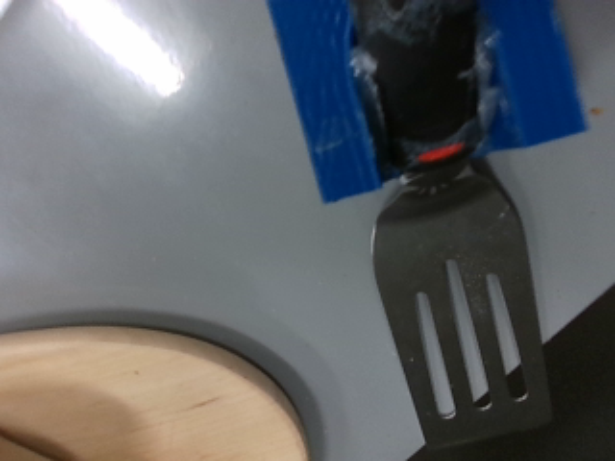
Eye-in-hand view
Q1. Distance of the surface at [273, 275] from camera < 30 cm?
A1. Yes

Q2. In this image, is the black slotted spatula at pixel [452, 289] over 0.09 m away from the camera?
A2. Yes

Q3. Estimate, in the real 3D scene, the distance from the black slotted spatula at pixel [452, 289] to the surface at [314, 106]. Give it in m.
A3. 0.083 m

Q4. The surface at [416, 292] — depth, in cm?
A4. 16.9 cm

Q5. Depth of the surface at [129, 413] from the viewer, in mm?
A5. 168 mm

